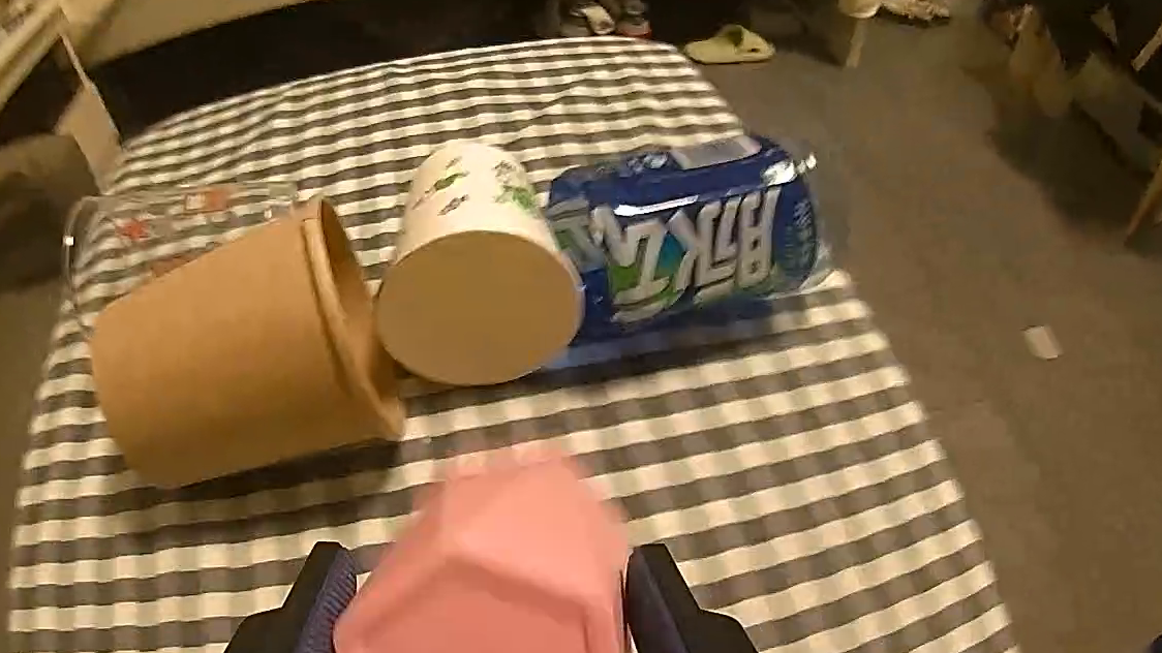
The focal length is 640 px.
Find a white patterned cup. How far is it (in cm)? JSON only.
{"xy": [477, 284], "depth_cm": 20.8}
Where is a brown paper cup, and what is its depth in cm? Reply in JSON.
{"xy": [234, 351], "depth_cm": 17.4}
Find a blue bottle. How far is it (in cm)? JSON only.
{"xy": [704, 248], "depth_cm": 21.0}
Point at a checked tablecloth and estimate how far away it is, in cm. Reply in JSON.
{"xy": [771, 517], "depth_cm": 21.1}
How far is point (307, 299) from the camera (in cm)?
17.2
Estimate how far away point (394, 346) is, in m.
0.226
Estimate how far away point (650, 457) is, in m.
0.227
